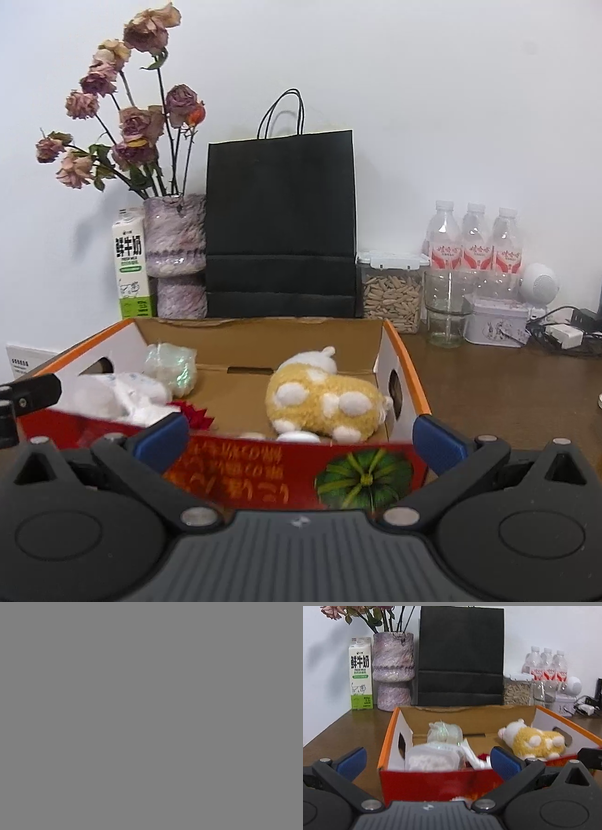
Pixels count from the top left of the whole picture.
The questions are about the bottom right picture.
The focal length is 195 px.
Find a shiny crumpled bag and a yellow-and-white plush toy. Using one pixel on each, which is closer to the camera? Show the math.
Shiny crumpled bag: pixel (443, 731), depth ≈ 31.6 cm
Yellow-and-white plush toy: pixel (532, 740), depth ≈ 27.9 cm
Comparison: 27.9 < 31.6
Closer to the camera: yellow-and-white plush toy
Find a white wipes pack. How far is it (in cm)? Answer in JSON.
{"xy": [433, 756], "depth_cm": 23.3}
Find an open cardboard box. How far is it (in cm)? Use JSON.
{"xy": [430, 782], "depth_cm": 17.9}
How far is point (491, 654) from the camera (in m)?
0.53
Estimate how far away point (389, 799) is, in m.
0.18
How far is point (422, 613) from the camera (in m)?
0.52
